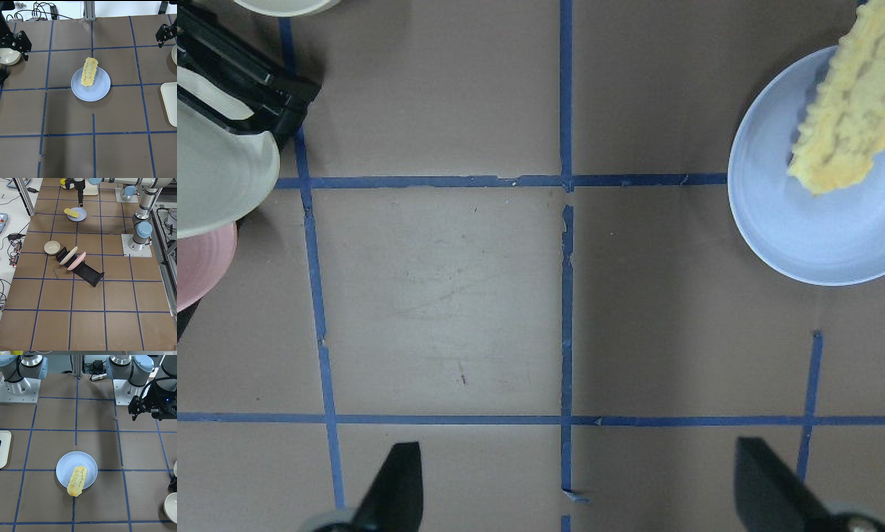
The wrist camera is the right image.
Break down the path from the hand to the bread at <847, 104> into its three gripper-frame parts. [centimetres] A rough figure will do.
right 25 / up 16 / forward 28
